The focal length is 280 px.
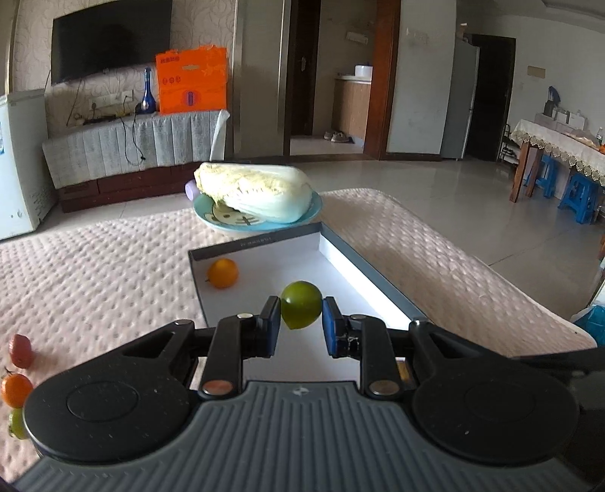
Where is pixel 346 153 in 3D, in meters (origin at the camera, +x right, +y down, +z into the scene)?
(0.449, -0.837, 2.716)

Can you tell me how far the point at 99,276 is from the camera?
302 millimetres

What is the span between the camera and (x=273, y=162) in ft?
7.07

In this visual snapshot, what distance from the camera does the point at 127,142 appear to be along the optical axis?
1348 millimetres

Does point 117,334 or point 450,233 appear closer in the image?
point 117,334

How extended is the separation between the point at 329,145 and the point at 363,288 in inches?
113.19

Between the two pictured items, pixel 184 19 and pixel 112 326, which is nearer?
pixel 112 326

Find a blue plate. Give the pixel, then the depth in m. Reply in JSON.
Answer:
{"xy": [314, 212], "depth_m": 0.425}

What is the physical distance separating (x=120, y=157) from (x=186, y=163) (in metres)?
0.42

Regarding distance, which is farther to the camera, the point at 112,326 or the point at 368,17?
the point at 368,17

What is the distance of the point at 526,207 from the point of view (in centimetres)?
201.4

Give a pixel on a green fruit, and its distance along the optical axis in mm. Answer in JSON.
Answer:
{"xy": [301, 309], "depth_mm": 149}

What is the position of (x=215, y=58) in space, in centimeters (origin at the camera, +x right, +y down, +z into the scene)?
(-47.3, -97.9, 127.6)

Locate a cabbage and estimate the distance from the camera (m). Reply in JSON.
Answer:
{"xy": [257, 195], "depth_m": 0.402}

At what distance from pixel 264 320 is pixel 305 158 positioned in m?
2.48

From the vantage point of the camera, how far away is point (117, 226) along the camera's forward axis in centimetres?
40.8

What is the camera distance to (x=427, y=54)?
7.018 feet

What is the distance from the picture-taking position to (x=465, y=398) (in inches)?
1.92

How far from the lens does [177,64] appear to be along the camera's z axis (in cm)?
123.7

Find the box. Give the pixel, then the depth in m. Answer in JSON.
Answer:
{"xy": [373, 278], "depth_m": 0.289}

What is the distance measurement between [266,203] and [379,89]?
2.45 metres
